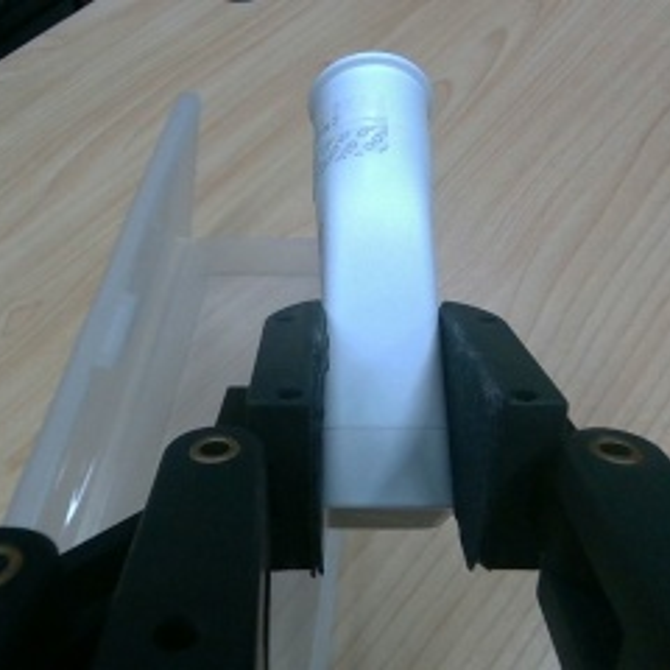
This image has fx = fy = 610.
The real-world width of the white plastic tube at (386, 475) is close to 1.9 cm.
